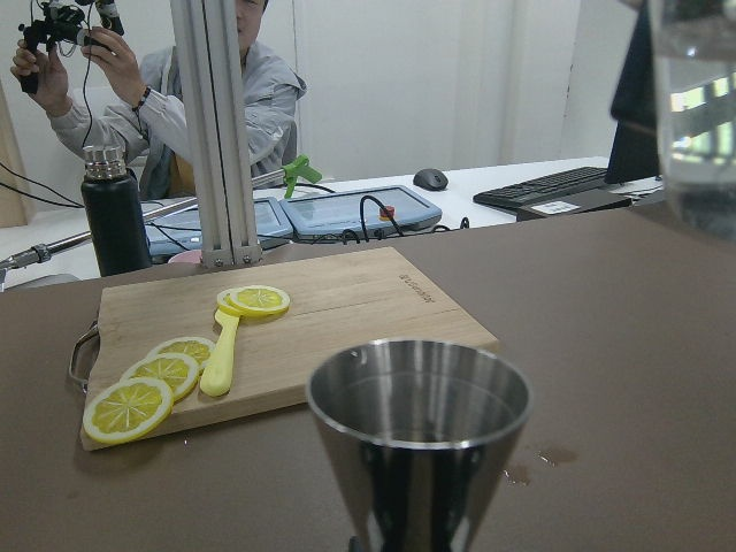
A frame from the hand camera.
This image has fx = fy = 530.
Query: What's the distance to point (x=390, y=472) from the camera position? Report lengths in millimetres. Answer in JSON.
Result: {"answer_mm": 101}
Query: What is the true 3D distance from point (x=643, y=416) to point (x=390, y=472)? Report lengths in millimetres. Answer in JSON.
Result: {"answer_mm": 362}
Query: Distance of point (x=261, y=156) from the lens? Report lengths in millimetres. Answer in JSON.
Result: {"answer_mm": 1343}
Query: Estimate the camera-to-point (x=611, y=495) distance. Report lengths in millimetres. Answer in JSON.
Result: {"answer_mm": 329}
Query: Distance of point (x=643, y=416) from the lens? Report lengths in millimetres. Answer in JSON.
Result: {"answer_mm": 396}
